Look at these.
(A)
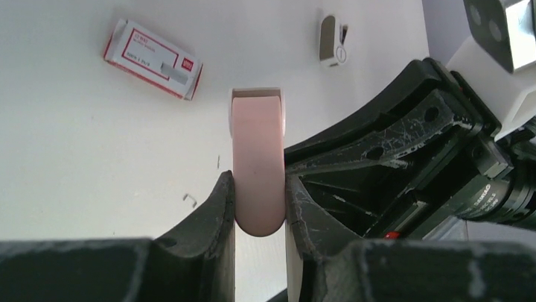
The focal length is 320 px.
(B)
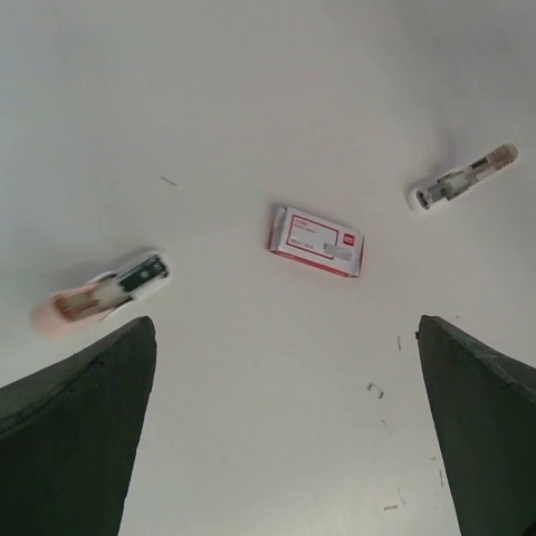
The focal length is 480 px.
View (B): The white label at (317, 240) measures four centimetres across.
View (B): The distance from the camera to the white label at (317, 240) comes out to thirty-nine centimetres.
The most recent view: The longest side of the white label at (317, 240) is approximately eight centimetres.
